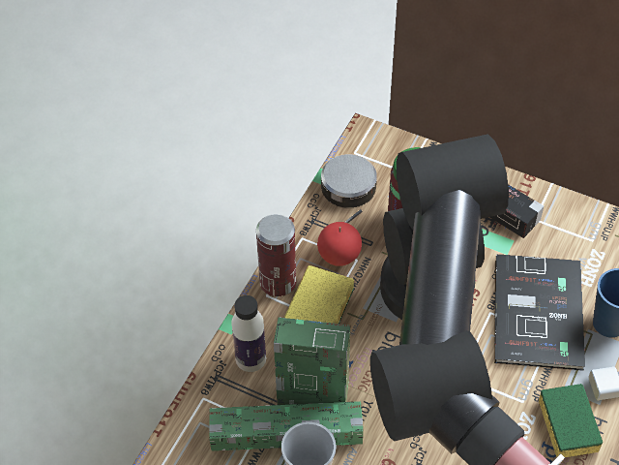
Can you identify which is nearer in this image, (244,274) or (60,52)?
(244,274)

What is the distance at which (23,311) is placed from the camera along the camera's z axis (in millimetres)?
2504

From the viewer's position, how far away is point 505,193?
1.418 meters

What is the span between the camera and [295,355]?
1470 millimetres

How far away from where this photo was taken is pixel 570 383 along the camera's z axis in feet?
5.260

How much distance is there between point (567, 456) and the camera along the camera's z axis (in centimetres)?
153.4

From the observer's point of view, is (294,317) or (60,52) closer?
(294,317)

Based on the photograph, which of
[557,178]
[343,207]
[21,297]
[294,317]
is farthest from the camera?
[21,297]

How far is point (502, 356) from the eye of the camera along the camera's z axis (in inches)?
63.63

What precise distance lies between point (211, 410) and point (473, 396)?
0.406 m

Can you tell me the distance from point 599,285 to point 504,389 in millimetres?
192

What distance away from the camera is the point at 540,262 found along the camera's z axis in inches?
67.37

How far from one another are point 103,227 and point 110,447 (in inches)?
21.55

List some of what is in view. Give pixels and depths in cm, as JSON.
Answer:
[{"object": "bottle", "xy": [249, 334], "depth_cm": 154.0}, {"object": "book", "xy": [539, 312], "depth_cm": 165.9}]

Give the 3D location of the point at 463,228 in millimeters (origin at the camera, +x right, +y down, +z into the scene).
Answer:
(182, -5, 1385)

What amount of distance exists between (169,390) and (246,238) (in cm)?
40.9

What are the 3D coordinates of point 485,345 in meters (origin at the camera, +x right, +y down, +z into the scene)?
(0.246, 0.158, 1.640)

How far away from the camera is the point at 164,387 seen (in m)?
2.391
